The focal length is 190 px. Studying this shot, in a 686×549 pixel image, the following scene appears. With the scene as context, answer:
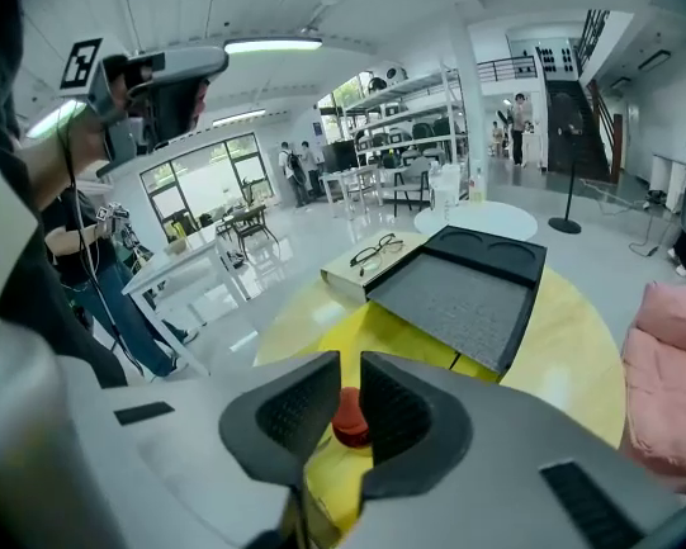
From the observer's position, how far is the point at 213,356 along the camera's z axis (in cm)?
142.2

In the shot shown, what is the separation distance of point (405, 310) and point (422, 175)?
2439 millimetres

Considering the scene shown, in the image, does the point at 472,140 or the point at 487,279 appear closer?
the point at 487,279

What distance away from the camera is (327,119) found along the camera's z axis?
4914 millimetres

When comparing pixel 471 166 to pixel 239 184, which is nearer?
pixel 471 166

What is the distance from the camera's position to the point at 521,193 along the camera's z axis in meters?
1.95

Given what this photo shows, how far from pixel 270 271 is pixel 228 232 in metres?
3.59

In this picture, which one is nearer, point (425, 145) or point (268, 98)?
point (425, 145)

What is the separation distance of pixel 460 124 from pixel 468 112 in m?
0.55

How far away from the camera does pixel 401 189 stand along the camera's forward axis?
7.925 feet

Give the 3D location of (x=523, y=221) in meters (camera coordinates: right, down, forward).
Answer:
(0.700, -0.196, 0.560)

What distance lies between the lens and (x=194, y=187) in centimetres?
447.7

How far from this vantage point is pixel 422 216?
2.582ft

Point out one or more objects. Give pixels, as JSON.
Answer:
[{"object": "small bottle", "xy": [349, 416]}]

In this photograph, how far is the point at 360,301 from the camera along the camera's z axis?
34.3 centimetres

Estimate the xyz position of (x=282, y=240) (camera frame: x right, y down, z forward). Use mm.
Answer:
(-1066, -590, 3245)

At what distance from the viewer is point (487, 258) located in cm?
25.8

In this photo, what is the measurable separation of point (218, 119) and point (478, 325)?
5.28 m
